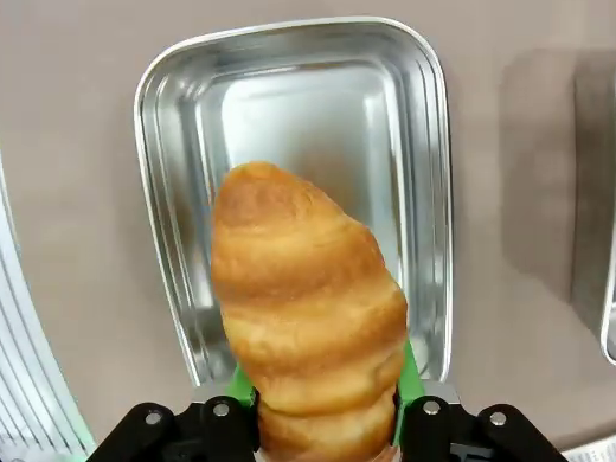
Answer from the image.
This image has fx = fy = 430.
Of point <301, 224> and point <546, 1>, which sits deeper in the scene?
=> point <546, 1>
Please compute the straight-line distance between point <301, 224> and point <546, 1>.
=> 20.7 centimetres
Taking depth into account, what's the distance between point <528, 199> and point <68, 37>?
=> 28.6 centimetres
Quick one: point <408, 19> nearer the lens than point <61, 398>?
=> yep
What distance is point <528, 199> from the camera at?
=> 22.6 centimetres
